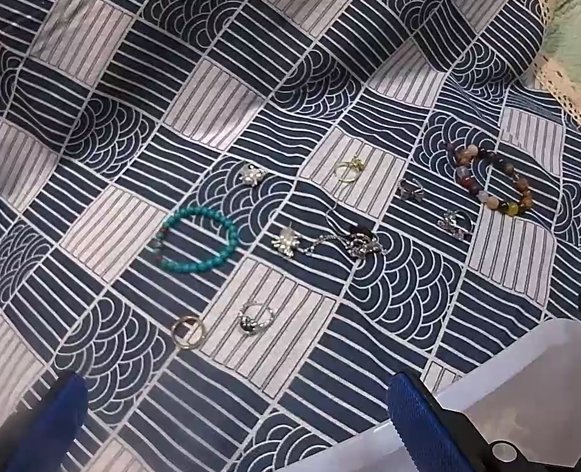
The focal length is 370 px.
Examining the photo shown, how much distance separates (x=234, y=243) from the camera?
0.261 m

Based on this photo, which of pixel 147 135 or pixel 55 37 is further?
pixel 147 135

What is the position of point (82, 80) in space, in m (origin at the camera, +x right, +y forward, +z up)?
(-0.175, 0.271, 0.142)

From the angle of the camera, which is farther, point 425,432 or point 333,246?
point 333,246

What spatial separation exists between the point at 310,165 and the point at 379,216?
7.0 centimetres

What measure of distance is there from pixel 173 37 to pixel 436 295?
29.3 centimetres

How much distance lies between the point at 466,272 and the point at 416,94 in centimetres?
20.0

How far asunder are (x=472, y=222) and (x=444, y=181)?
0.045 meters

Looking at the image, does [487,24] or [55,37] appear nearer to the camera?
[55,37]

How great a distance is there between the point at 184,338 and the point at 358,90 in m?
0.287

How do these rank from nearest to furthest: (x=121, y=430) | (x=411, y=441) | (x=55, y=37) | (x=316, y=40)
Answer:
1. (x=411, y=441)
2. (x=121, y=430)
3. (x=55, y=37)
4. (x=316, y=40)

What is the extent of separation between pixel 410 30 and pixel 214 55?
195mm

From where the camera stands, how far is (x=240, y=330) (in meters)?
0.228

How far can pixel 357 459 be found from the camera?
0.126 m

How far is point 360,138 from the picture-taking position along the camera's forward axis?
32.3cm

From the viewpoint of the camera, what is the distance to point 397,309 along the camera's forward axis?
0.772 feet

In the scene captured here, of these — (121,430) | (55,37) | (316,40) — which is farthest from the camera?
(316,40)

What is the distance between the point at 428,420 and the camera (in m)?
0.086

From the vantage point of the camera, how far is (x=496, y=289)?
241 mm

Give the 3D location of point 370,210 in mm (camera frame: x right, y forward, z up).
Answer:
(61, 281, 20)

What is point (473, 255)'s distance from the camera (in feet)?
0.845

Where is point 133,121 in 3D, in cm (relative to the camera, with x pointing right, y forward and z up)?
(-14.3, 31.8, 11.1)

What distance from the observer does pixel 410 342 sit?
0.729ft
